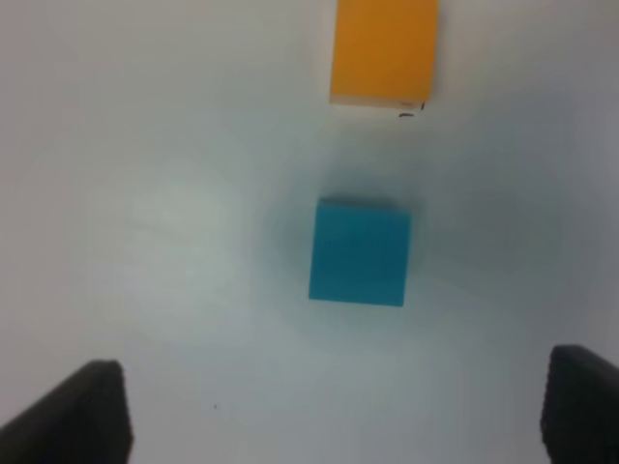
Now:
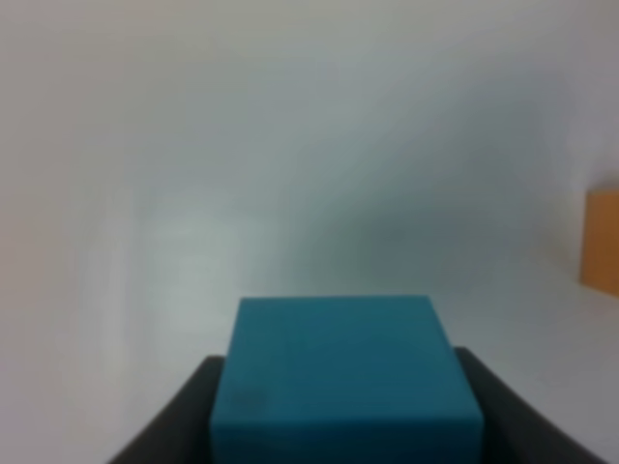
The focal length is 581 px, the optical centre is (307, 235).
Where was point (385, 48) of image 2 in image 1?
out of view
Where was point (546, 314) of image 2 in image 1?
[292, 139]
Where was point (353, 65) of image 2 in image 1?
out of view
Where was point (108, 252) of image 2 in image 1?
out of view
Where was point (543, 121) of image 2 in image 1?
out of view
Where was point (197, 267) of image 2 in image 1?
out of view
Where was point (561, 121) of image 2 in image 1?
out of view
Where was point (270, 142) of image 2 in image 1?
out of view
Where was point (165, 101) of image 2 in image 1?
out of view
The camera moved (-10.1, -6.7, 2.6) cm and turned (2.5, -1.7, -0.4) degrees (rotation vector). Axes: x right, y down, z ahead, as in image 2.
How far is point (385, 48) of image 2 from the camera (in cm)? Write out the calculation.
Same point in image 1: out of view, so can't triangulate
Estimated depth: about 24.9 cm
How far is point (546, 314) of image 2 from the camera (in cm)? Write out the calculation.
Same point in image 1: (292, 139)
Lens distortion: small
With the camera's turn undone = (292, 139) rotated by (-2.5, 1.7, 0.4) degrees = (310, 165)
Shift in x = 310 - 546 = -236 px
Pixels from centre = 310 - 307 = 3 px
Depth = (focal length * move right - pixels from centre * move ahead) / shift = (581 * (-10.1) - 3 * 2.6) / (-236) = (-5868.1 - 7.8) / (-236) = -5875.9 / (-236) = 24.9 cm
